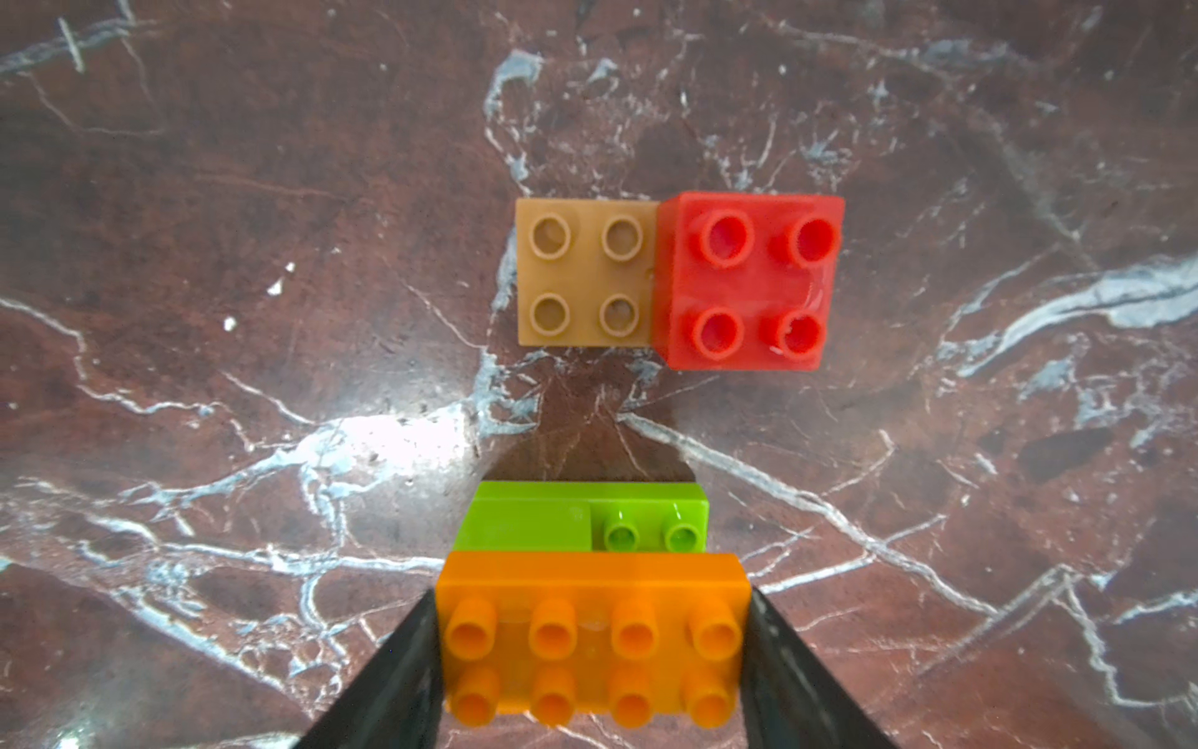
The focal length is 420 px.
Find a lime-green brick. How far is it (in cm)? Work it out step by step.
Pixel: (642, 516)
Endpoints: (467, 515), (708, 517)
Span in the image = √((708 − 467)² + (517 − 515)²) = 241 px
True span ≈ 6.2 cm
Depth = focal length × true span ÷ span in the image = 420 × 6.2 ÷ 241 = 10.8 cm
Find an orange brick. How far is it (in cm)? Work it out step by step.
Pixel: (571, 633)
Endpoints: (441, 637), (742, 641)
Span in the image = √((742 − 441)² + (641 − 637)²) = 301 px
True span ≈ 5.8 cm
Depth = focal length × true span ÷ span in the image = 420 × 5.8 ÷ 301 = 8.1 cm
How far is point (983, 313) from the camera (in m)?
0.12
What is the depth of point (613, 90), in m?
0.10
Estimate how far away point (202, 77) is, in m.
0.09
